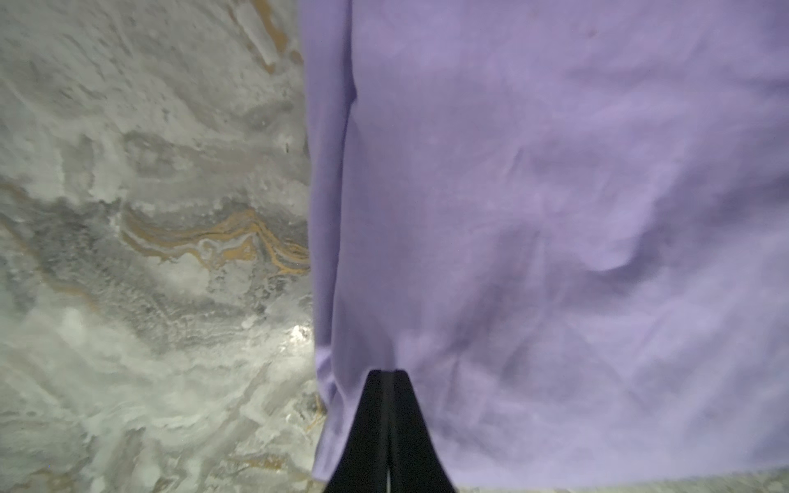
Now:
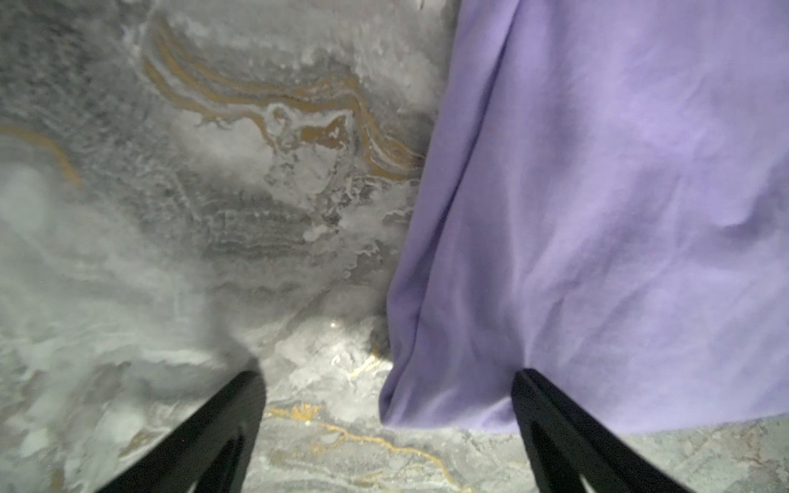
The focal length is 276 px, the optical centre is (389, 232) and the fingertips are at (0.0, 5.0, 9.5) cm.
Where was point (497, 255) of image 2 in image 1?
[381, 326]
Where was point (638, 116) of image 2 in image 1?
[471, 195]
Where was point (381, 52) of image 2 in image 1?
[267, 188]
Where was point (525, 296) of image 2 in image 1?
[424, 358]
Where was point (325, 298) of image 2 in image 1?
[268, 369]
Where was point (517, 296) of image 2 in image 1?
[414, 358]
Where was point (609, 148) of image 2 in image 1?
[453, 226]
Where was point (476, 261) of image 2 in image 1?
[367, 332]
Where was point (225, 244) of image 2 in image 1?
[190, 338]
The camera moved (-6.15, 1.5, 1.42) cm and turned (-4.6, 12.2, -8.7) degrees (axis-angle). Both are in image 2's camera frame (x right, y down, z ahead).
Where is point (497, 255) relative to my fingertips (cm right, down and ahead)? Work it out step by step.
Same point in image 1: (381, 326)
Lens distortion: small
With the camera's turn undone = (381, 326) rotated by (4.6, -12.2, 8.7) degrees = (309, 298)
Parallax in x = 309 − 497 = -188 px
Pixels from centre = 309 − 389 = -80 px
Depth = (focal length × move right − pixels from centre × move ahead) / parallax = (276 × (-6.15) − (-80) × 1.42) / (-188) = (-1697.4 − (-113.6)) / (-188) = -1583.8 / (-188) = 8.4 cm
Right of the camera = (x − centre x) × depth / focal length = (497 − 389) × 8.4 / 276 = 3.3 cm
Down from the camera = (y − centre y) × depth / focal length = (255 − 232) × 8.4 / 276 = 0.7 cm
From the fingertips = (right, down, depth) − fingertips = (3.3, 0.7, 8.4) − (0.0, 5.0, 9.5) = (3.3, -4.3, -1.1) cm
Between the fingers? no
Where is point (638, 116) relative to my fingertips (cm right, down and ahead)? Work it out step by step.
Same point in image 1: (471, 195)
Lens distortion: small
With the camera's turn undone = (471, 195) rotated by (4.6, -12.2, 8.7) degrees = (417, 182)
Parallax in x = 417 − 638 = -221 px
Pixels from centre = 417 − 389 = 28 px
Depth = (focal length × move right − pixels from centre × move ahead) / parallax = (276 × (-6.15) − 28 × 1.42) / (-221) = (-1697.4 − 39.76) / (-221) = -1737.16 / (-221) = 7.9 cm
Right of the camera ≈ 7.1 cm
Down from the camera ≈ -3.1 cm
From the fingertips = (right, down, depth) − fingertips = (7.1, -3.1, 7.9) − (0.0, 5.0, 9.5) = (7.1, -8.1, -1.6) cm
Between the fingers? no
